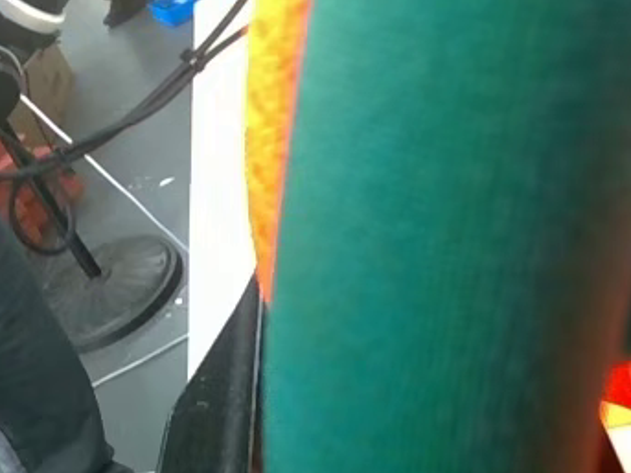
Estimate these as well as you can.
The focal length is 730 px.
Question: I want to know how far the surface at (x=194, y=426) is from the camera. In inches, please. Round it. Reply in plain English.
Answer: Maybe 3 inches.

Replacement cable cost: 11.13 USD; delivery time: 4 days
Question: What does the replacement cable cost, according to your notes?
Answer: 11.13 USD

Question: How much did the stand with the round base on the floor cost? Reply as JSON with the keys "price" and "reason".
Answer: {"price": null, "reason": "The photo can't show what the stand cost."}

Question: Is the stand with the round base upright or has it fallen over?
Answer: The stand is upright, with its base resting on the floor.

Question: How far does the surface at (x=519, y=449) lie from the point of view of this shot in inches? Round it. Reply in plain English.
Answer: The surface at (x=519, y=449) sits about 2 inches away.

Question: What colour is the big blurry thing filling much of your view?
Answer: Teal green

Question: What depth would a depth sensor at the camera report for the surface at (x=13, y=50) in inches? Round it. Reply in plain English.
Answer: Depth: 14 inches.

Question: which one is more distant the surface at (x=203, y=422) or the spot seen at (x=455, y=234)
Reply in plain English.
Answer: The surface at (x=203, y=422) is deeper.

